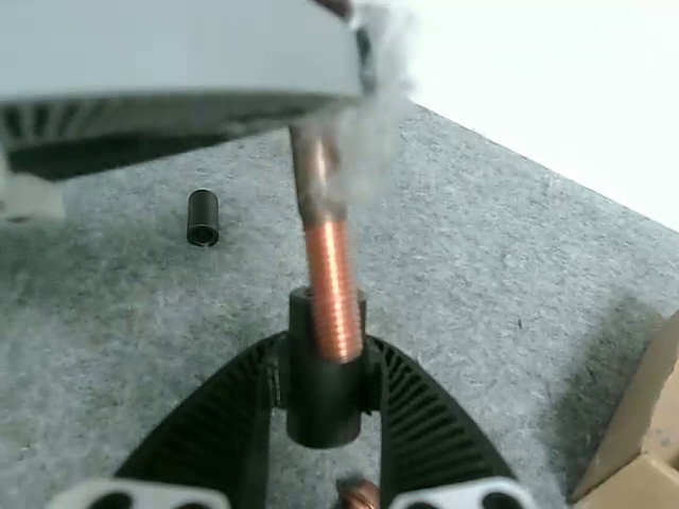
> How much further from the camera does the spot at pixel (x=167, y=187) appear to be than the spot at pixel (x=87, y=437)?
0.121 m.
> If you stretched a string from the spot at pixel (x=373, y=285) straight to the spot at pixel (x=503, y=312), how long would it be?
0.079 m.
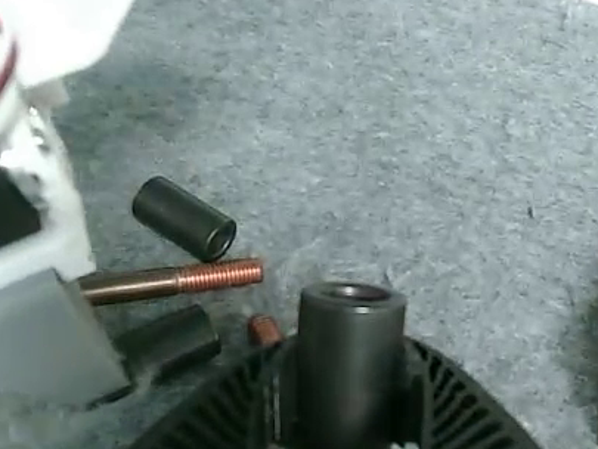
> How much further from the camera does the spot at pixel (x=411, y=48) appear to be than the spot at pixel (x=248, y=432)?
0.246 m.
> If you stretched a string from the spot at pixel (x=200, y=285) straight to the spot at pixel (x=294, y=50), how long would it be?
0.153 m.
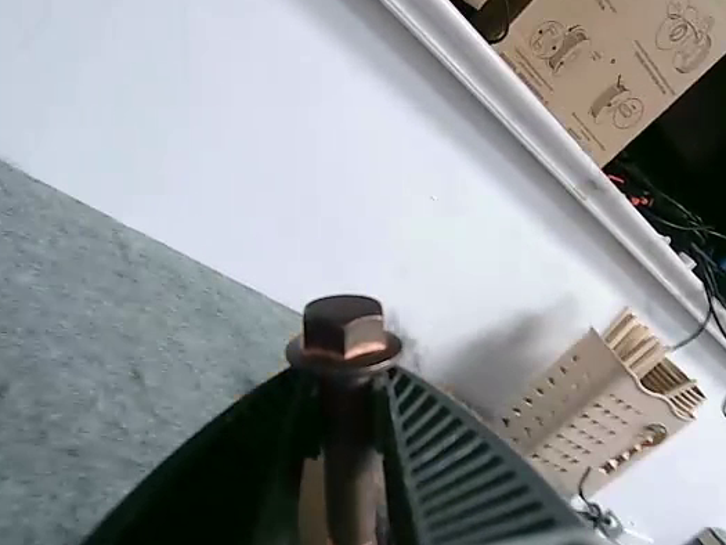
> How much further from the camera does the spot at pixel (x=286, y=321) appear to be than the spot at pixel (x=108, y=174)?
0.102 m.
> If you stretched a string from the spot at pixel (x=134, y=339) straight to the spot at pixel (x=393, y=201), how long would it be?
0.241 m.
